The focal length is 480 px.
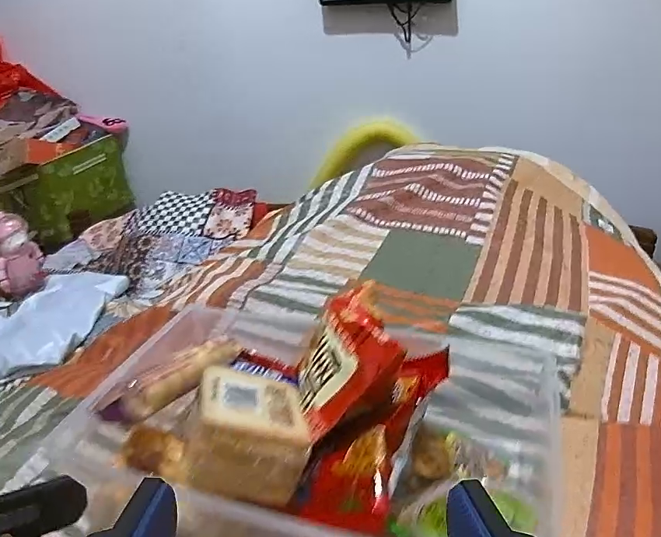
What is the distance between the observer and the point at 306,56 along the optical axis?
4.943ft

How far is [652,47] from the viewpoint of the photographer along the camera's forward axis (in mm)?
1161

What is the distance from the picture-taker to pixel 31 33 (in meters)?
1.635

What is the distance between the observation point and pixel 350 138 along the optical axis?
5.207 ft

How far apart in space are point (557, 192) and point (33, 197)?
60.99 inches

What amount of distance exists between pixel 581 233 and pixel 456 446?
448 mm

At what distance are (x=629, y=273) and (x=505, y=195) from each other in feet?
0.642

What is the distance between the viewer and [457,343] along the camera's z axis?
398 mm

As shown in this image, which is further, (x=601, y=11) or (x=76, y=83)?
(x=76, y=83)

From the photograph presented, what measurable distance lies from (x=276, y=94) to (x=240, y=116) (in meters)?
0.158

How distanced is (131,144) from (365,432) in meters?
1.877

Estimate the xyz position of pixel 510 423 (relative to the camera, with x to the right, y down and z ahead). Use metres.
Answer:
(0.130, 0.106, 0.314)

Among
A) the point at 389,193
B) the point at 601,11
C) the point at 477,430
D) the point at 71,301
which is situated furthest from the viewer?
the point at 601,11

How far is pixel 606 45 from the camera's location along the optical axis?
121.8 cm

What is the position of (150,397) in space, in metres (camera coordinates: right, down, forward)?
(-0.097, 0.067, 0.240)

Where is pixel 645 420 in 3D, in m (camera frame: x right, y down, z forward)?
(0.274, 0.114, 0.333)

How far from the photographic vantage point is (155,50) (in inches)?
62.97

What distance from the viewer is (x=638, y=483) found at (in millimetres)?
243

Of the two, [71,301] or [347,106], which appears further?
[347,106]

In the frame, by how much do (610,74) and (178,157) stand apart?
1.564 meters

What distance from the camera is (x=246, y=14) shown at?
4.840 ft

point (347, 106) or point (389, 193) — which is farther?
point (347, 106)

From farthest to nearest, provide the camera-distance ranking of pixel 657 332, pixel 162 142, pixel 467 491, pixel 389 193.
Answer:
pixel 162 142, pixel 389 193, pixel 657 332, pixel 467 491
